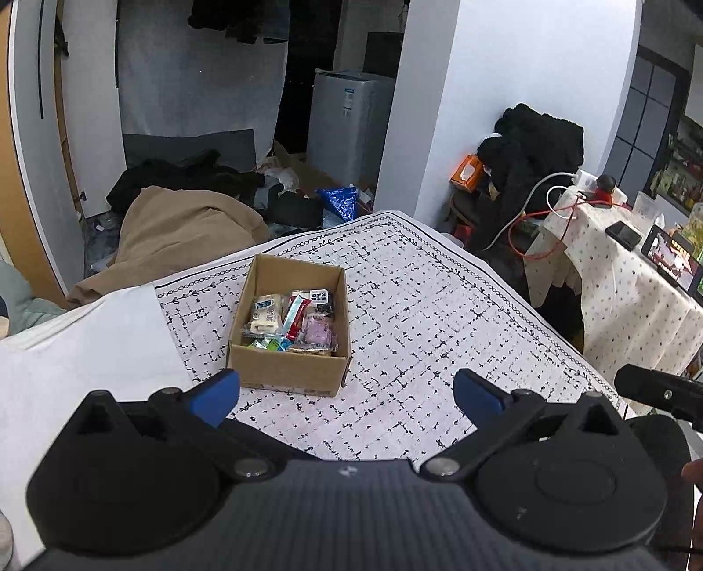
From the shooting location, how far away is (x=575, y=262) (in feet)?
1.90

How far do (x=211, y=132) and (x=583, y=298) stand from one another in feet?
6.62

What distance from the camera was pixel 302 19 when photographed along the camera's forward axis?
60.73 inches

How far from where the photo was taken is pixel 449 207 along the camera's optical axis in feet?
4.32

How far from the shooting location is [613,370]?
552mm

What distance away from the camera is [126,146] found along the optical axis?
1.37m

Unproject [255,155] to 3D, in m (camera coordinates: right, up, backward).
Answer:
(-0.604, 0.897, -1.947)

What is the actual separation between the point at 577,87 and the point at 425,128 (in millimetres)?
758

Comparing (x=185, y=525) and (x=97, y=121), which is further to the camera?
(x=97, y=121)

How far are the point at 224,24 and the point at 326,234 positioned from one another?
1.19 m

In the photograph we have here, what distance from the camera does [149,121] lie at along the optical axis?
141.0 centimetres

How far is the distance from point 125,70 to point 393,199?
5.183ft

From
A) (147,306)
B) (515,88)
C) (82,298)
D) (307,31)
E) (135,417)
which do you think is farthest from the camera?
(307,31)

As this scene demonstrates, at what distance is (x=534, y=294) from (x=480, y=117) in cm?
70.8

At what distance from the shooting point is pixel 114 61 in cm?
99.4

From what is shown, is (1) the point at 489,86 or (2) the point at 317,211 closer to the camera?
(1) the point at 489,86

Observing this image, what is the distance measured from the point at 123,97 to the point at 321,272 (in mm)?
1678

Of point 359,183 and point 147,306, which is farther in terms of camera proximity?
point 359,183

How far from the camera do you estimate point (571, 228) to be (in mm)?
598

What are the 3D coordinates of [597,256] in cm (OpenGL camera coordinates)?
(51.9, 7.5, -52.9)

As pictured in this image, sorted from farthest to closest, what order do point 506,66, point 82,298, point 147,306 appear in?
point 506,66
point 82,298
point 147,306

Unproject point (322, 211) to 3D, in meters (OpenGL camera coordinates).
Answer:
(-0.123, 0.398, -1.572)

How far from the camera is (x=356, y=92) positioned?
1348 mm
